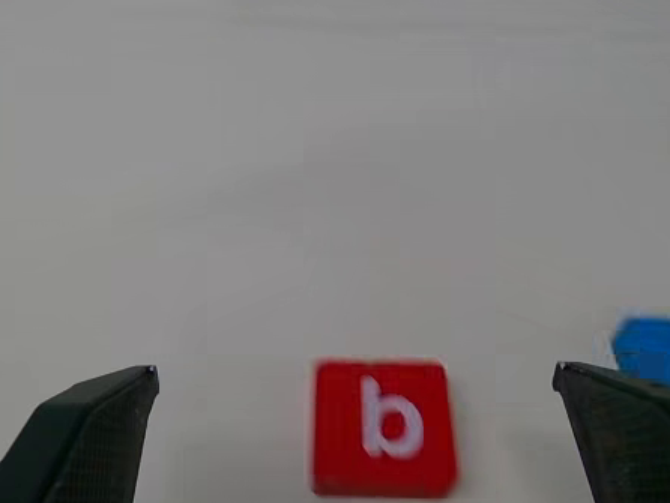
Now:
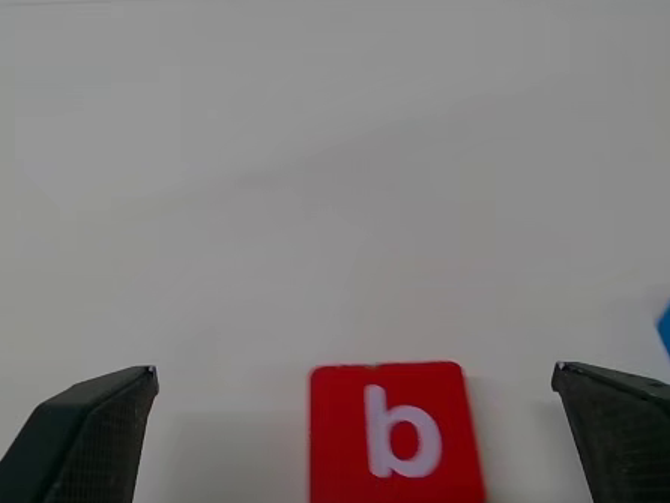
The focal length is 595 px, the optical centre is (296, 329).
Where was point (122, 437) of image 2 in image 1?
on the gripper
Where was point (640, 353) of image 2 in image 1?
[594, 362]
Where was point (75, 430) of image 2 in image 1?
on the gripper
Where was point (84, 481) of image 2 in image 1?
on the gripper
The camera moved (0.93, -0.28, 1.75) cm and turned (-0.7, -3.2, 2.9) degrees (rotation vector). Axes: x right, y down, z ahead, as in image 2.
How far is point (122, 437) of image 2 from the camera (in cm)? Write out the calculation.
Match in image 1: it moves with the camera, so can't triangulate
Depth by eye ≈ 8.5 cm
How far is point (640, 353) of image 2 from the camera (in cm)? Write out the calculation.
Match in image 1: (594, 362)
Lens distortion: small
Without the rotation = (594, 362) rotated by (0.7, 3.2, -2.9) degrees = (638, 339)
Shift in y = 339 − 353 = -14 px
Pixels from centre = 339 − 329 = 10 px
Depth = (focal length × move down − pixels from centre × move ahead) ÷ shift = (595 × (-0.28) − 10 × 1.75) ÷ (-14) = (-166.6 − 17.5) ÷ (-14) = -184.1 ÷ (-14) = 13.2 cm
